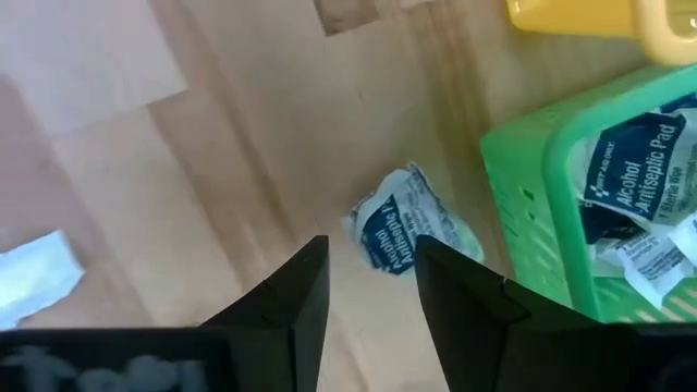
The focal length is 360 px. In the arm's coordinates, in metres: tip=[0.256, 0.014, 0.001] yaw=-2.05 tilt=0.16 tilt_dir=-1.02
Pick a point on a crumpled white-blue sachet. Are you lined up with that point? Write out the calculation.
Crumpled white-blue sachet: at (408, 231)
Spot straight below the gripper: (378, 250)
Error right in the picture ~ 0.010 m
Error up in the picture ~ 0.006 m
Picture right, in the arm's axes = (cos(yaw), sin(yaw)) = (cos(-2.05), sin(-2.05)) = (-0.461, -0.887)
Picture up, in the arm's axes = (-sin(yaw), cos(yaw)) = (0.887, -0.461)
Move = error right * picture right + error up * picture up = 0.010 * (-0.461, -0.887) + 0.006 * (0.887, -0.461) = (0.001, -0.012) m
Goal = tip + move = (0.256, 0.014) + (0.001, -0.012) = (0.257, 0.002) m
Distance to move = sqrt(0.001**2 + (-0.012)**2) = 0.012 m
Lined up (within 0.02 m)? 0.012 < 0.02, so yes
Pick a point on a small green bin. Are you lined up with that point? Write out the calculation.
Small green bin: at (523, 201)
Spot straight below the gripper: (378, 250)
Error right in the picture ~ 0.036 m
Error up in the picture ~ 0.020 m
Picture right, in the arm's axes = (cos(yaw), sin(yaw)) = (cos(-2.05), sin(-2.05)) = (-0.461, -0.887)
Picture up, in the arm's axes = (-sin(yaw), cos(yaw)) = (0.887, -0.461)
Move = error right * picture right + error up * picture up = 0.036 * (-0.461, -0.887) + 0.020 * (0.887, -0.461) = (0.001, -0.041) m
Goal = tip + move = (0.256, 0.014) + (0.001, -0.041) = (0.257, -0.027) m
Distance to move = sqrt(0.001**2 + (-0.041)**2) = 0.041 m
Lined up (within 0.02 m)? 0.041 >= 0.02, so no
